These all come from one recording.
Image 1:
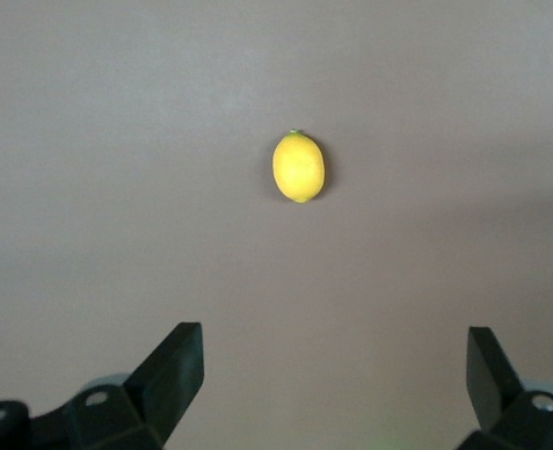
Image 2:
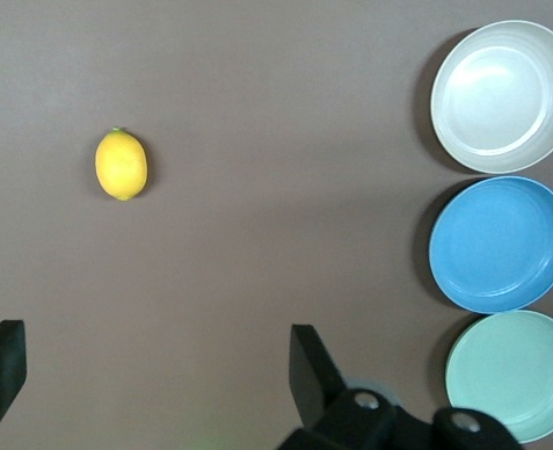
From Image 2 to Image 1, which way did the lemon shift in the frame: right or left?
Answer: right
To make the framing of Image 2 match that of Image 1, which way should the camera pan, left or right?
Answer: left
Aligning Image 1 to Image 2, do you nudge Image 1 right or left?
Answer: left
